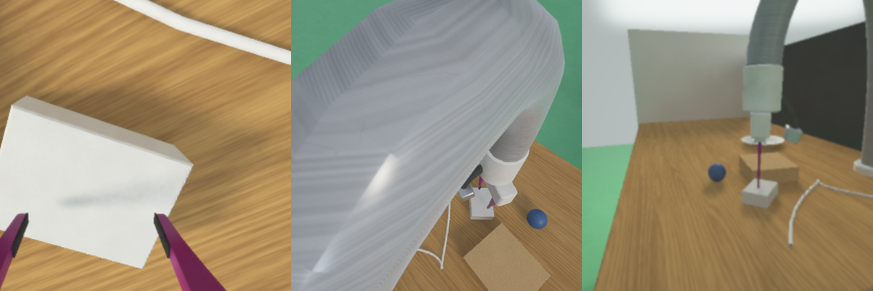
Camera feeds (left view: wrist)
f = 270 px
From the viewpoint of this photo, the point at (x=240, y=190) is 143 mm away.
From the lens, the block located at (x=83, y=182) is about 98 mm away.
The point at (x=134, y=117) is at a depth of 120 mm.
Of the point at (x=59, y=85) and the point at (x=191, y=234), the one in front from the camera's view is the point at (x=59, y=85).
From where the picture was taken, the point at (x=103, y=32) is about 107 mm away.
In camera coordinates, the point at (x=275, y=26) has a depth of 121 mm.
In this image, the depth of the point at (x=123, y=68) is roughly 113 mm.
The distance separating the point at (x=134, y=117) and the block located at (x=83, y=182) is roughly 39 mm.
